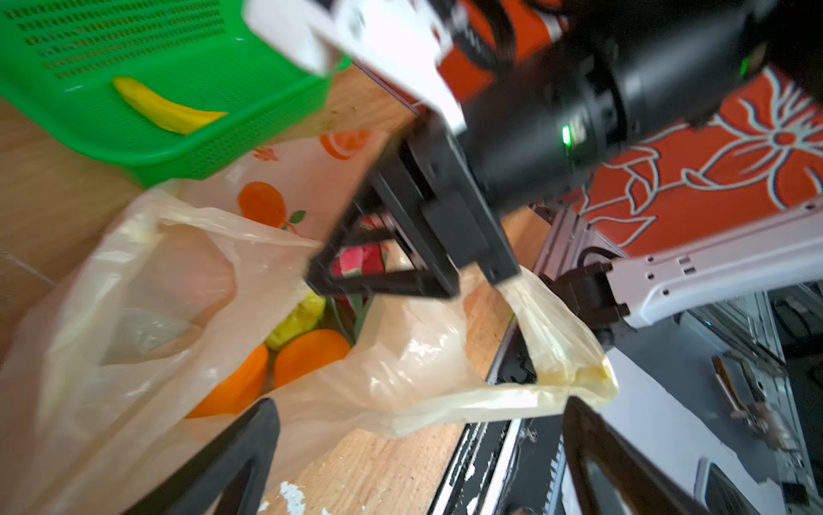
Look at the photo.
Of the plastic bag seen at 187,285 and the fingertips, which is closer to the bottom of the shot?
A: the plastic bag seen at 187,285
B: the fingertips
B
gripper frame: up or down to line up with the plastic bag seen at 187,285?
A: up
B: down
B
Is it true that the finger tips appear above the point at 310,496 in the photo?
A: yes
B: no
A
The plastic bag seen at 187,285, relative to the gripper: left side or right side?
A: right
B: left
B
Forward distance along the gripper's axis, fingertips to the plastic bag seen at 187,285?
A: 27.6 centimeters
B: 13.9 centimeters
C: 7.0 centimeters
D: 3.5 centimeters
B
